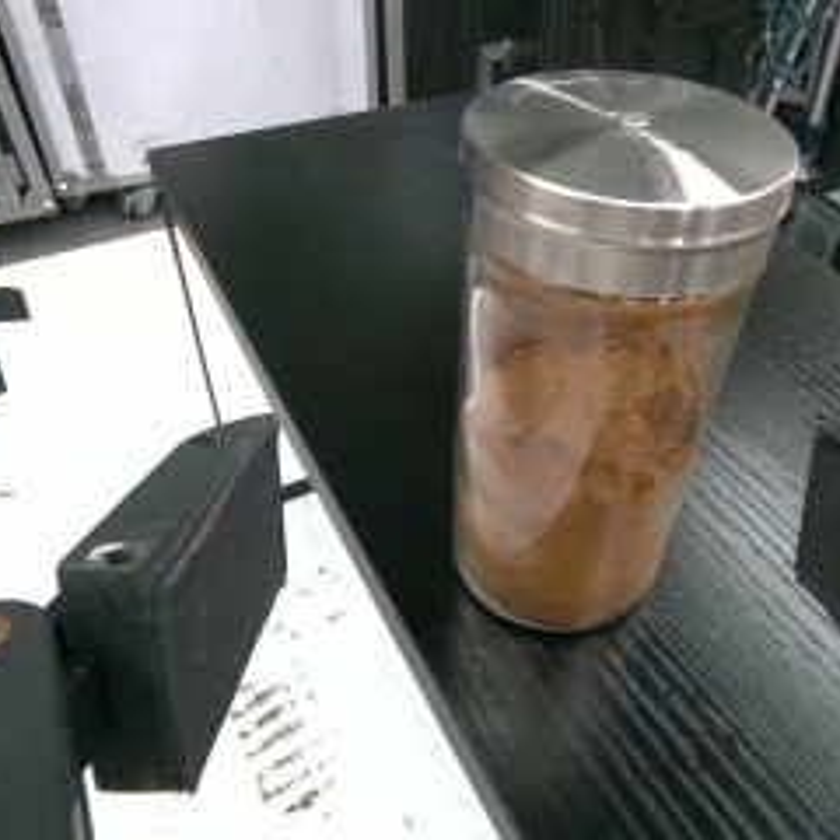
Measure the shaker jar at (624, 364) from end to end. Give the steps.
Actual span ≈ 10.3 cm
Edge pixels: (619, 615), (631, 73)
Span in the image = √((631 − 619)² + (615 − 73)²) = 542 px
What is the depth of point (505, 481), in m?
0.14
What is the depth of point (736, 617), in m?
0.17
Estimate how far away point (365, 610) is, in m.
0.41
